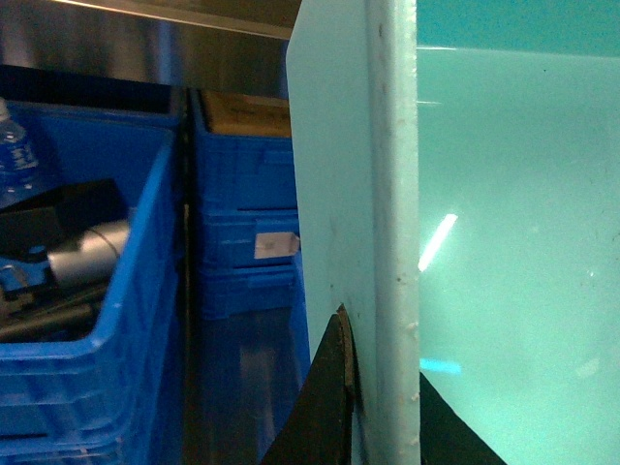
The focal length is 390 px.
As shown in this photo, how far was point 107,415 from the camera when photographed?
38.0 cm

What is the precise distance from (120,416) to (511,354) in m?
0.395

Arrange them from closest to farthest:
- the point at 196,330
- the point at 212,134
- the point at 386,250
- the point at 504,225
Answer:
the point at 386,250 < the point at 504,225 < the point at 212,134 < the point at 196,330

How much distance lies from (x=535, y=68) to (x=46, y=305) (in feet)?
1.847

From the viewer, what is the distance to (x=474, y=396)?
0.552 feet

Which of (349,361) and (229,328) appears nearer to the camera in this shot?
(349,361)

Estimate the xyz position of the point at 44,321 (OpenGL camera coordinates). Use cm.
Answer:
(-32.5, -9.3, -46.3)

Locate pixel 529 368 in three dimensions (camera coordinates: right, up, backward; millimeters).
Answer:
(92, -56, -172)

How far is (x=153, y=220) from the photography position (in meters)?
0.516

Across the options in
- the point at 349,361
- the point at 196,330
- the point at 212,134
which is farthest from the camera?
the point at 196,330

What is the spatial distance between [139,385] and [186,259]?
0.414 metres

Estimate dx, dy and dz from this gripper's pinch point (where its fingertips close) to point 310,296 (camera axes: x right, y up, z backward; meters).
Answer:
(-0.012, 0.002, -0.050)

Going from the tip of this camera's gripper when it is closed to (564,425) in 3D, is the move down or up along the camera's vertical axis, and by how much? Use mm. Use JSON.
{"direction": "down", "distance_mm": 61}

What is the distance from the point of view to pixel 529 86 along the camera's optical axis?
17.3 cm

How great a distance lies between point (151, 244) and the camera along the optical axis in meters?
0.519

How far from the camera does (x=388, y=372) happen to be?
0.066 m

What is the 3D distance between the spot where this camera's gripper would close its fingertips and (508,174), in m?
0.115

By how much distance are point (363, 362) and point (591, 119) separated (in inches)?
6.80

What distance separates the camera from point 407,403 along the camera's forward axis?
0.065m

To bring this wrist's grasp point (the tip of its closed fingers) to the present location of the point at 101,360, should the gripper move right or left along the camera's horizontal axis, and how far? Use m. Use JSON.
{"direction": "left", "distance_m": 0.194}

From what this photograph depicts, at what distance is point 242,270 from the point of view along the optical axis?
0.838 metres

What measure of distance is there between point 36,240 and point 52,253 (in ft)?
0.080

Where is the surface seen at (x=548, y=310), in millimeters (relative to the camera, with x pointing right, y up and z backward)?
(102, -30, -173)

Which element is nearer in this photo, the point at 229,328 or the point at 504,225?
the point at 504,225

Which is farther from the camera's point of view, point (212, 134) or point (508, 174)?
point (212, 134)

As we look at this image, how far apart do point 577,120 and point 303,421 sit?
18.6cm

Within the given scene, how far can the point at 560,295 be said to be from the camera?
175mm
